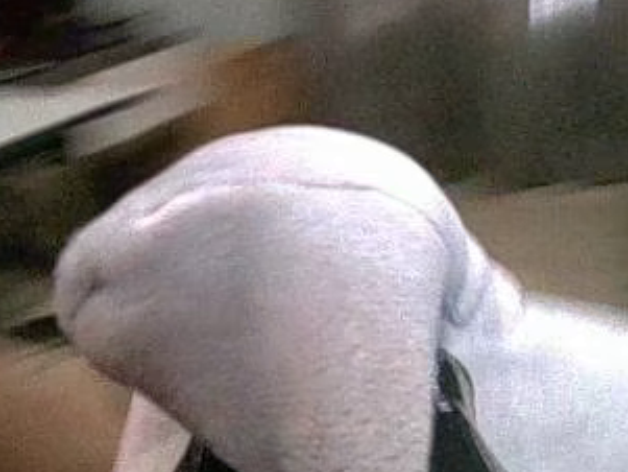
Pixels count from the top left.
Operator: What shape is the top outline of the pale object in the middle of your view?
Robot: A rounded dome
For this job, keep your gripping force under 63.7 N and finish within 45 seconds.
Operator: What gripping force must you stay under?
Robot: 63.7 N
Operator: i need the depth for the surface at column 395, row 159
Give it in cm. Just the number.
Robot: 8.1
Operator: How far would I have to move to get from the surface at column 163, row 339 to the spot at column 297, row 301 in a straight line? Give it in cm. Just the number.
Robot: 1.2
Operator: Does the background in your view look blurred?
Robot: Yes, it does
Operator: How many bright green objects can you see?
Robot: Zero
